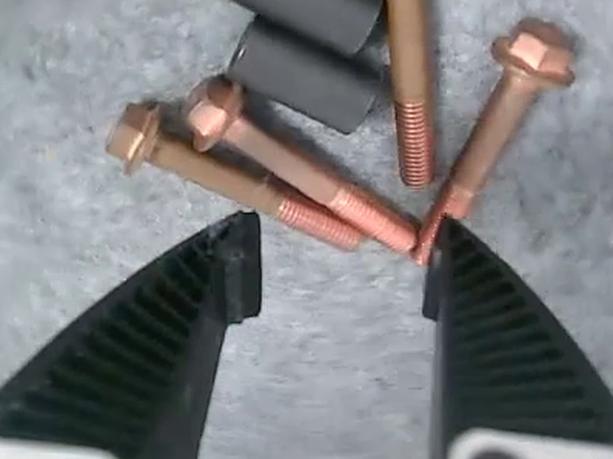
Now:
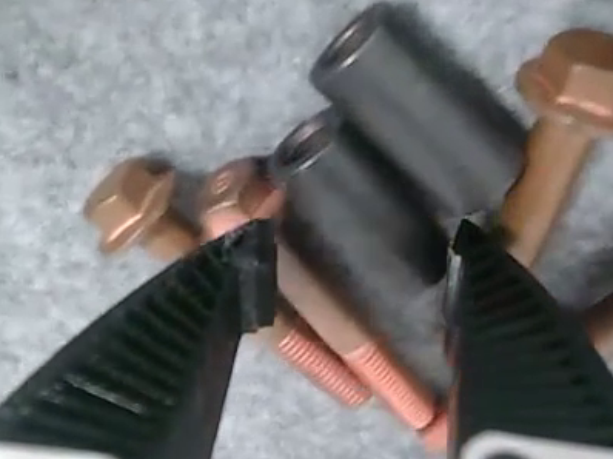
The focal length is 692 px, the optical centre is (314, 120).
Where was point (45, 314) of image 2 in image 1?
[109, 262]
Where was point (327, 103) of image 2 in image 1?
[251, 17]
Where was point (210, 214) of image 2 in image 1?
[193, 115]
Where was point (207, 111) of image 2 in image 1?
[169, 51]
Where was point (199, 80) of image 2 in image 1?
[156, 30]
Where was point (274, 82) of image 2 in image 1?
[207, 13]
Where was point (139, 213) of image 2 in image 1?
[141, 133]
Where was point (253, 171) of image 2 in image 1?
[212, 81]
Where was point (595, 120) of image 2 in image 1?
out of view
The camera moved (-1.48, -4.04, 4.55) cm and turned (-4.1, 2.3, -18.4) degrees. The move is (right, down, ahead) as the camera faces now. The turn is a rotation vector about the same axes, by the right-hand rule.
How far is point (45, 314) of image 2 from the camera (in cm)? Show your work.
In image 1: (109, 262)
Lens distortion: small
Corrected for the turn = (109, 262) rotated by (4.1, -2.3, 18.4) degrees = (54, 137)
Shift in y = 137 - 314 = -177 px
Pixels from centre = 137 - 120 = 17 px
Depth = (focal length · move down - pixels from centre · move ahead) / shift = (692 · (-4.04) - 17 · 4.55) / (-177) = (-2795.68 - 77.35) / (-177) = -2873.03 / (-177) = 16.2 cm
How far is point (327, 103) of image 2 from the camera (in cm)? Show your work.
In image 1: (251, 17)
Lens distortion: small
Corrected for the turn = (251, 17) rotated by (4.1, -2.3, 18.4) degrees = (267, -53)
Shift in y = -53 - 103 = -156 px
Pixels from centre = -53 - 120 = -173 px
Depth = (focal length · move down - pixels from centre · move ahead) / shift = (692 · (-4.04) - (-173) · 4.55) / (-156) = (-2795.68 - (-787.15)) / (-156) = -2008.53 / (-156) = 12.9 cm
